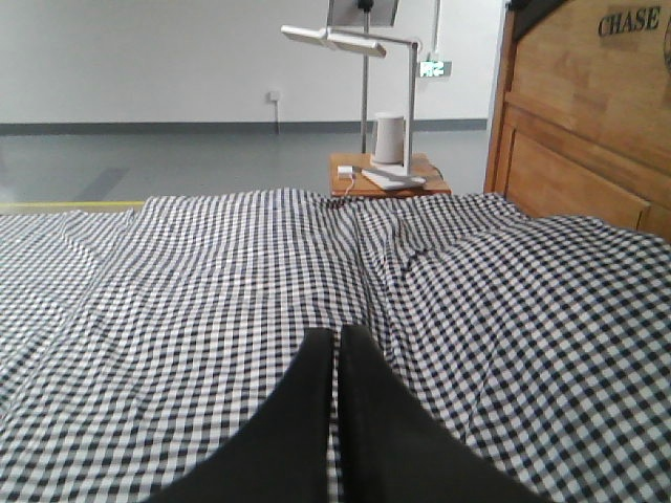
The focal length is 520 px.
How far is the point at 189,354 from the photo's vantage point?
0.761 metres

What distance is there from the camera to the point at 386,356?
0.824 meters

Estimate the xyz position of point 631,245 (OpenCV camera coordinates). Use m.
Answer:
(0.428, 0.014, 0.766)

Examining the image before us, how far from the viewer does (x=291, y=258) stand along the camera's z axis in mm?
1044

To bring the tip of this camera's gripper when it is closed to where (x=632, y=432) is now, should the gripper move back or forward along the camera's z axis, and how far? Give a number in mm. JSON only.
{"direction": "forward", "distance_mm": 408}

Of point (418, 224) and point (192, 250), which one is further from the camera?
point (418, 224)

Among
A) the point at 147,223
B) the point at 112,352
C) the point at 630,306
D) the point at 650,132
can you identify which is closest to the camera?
the point at 630,306

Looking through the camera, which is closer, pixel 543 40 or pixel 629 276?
pixel 629 276

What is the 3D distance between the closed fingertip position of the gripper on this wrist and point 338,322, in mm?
732

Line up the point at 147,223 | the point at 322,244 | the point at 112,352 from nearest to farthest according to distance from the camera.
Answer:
the point at 112,352
the point at 322,244
the point at 147,223

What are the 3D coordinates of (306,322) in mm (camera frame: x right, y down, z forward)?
(-49, 137, 823)

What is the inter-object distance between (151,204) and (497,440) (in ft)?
3.636

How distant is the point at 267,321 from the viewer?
0.826m

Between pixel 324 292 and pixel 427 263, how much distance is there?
0.731ft

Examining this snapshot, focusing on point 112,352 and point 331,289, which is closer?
point 112,352

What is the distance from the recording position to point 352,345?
0.107 metres

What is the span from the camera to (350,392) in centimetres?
8.9

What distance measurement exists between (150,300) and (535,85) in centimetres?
109.9

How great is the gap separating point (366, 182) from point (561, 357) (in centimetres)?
121.2

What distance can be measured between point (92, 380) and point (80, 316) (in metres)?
0.210

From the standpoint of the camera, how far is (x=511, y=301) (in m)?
0.771

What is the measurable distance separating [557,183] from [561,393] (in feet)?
2.634

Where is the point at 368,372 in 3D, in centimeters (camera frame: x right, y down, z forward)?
(0.5, 2.4, 9.3)

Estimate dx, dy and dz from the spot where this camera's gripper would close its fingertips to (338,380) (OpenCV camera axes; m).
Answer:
(0.000, -0.002, -0.020)

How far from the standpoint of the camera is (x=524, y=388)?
2.121 feet

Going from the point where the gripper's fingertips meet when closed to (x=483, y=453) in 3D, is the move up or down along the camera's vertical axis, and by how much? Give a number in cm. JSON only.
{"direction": "down", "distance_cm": 22.4}

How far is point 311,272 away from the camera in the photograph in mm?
983
